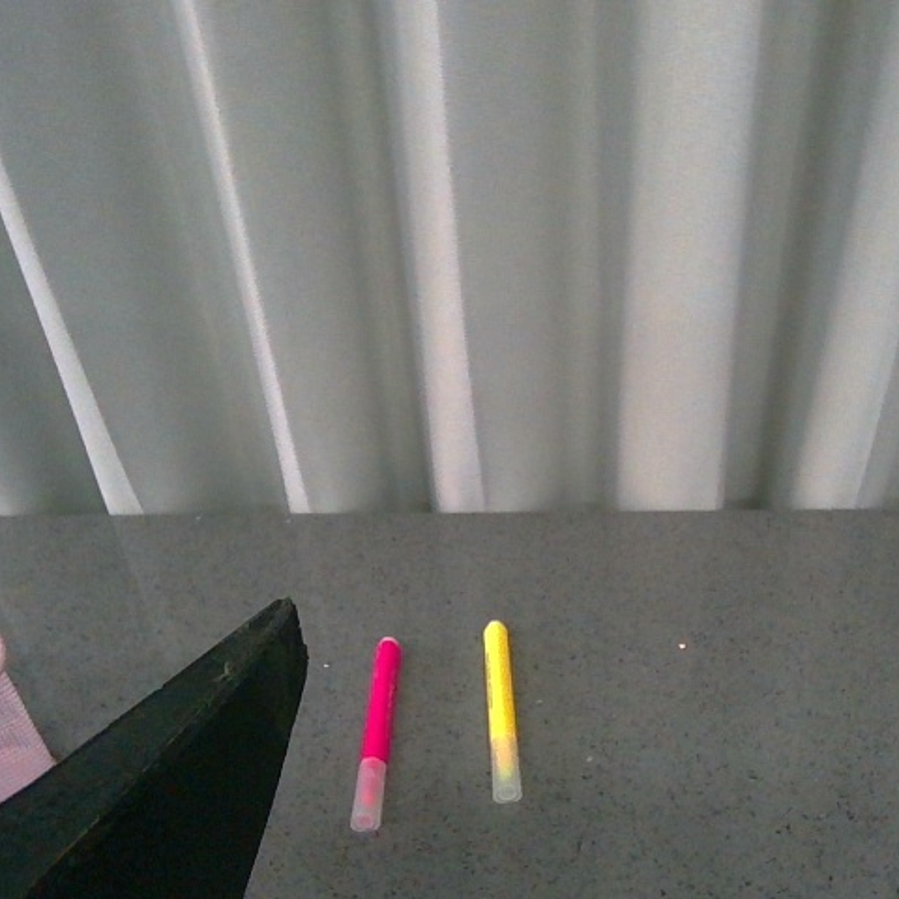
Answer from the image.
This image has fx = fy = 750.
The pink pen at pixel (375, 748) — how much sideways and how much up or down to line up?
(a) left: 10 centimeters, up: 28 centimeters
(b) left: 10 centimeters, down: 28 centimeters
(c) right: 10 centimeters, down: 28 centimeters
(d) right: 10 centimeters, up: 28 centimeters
b
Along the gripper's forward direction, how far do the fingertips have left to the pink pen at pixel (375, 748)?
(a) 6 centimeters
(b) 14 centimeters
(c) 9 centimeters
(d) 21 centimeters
d
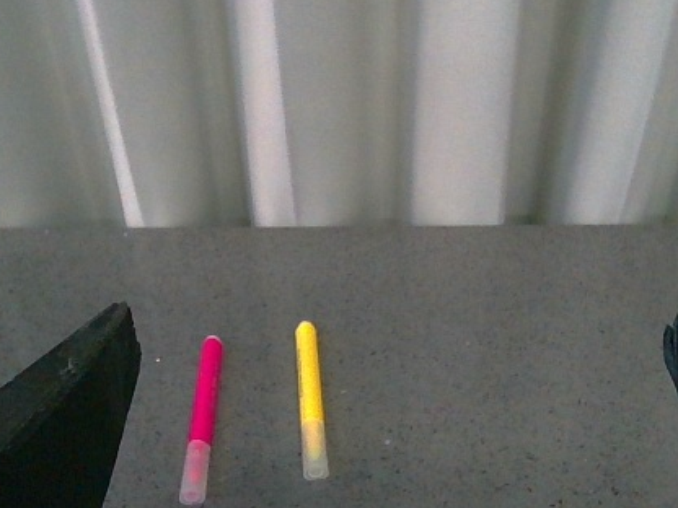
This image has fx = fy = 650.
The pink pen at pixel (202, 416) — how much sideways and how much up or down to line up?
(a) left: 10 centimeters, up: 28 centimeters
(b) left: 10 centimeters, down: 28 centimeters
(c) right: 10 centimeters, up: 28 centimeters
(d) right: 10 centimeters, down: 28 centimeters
b
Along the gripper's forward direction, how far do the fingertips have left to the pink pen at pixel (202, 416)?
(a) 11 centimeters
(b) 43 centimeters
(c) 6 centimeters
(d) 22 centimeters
d
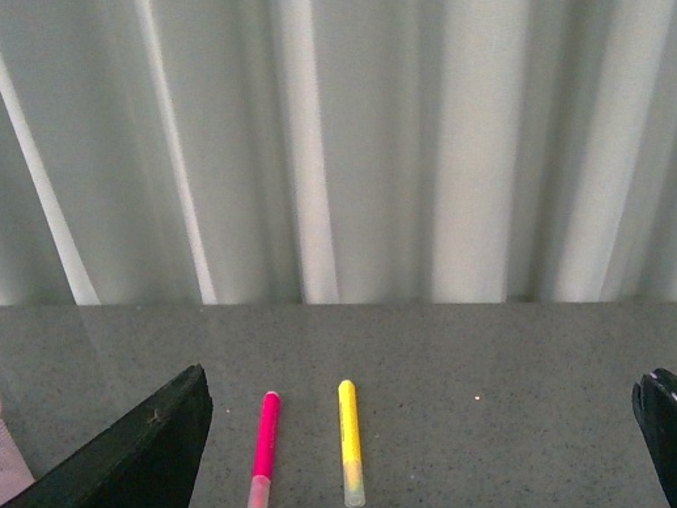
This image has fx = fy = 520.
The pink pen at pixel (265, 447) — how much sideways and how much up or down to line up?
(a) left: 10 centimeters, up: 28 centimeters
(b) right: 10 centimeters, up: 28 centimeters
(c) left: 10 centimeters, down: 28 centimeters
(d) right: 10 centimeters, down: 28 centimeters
c
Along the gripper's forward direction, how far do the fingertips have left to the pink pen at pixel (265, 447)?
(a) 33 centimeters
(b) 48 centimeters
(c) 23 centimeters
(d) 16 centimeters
c
